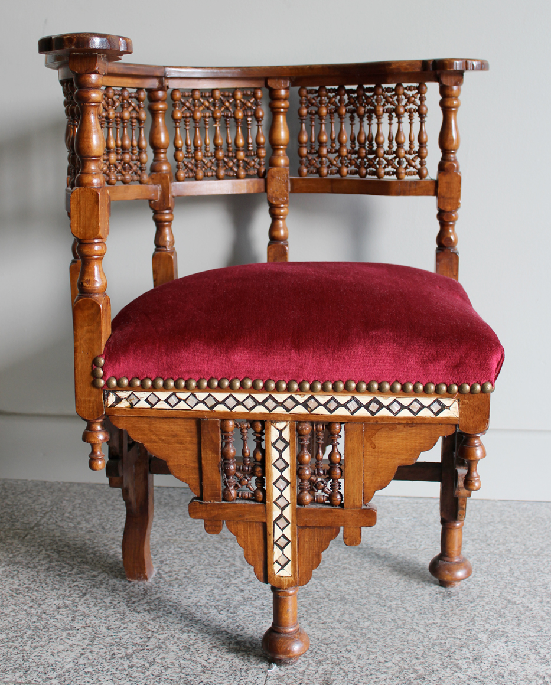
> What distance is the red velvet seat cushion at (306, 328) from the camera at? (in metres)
It's 1.263 metres away.
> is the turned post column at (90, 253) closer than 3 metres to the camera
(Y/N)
Y
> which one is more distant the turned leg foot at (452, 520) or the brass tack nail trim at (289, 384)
The turned leg foot, by depth.
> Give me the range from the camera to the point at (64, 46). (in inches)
48.5 inches or so.
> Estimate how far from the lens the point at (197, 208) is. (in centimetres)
189.8 centimetres, roughly.
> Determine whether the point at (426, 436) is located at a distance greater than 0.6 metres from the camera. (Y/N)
Y
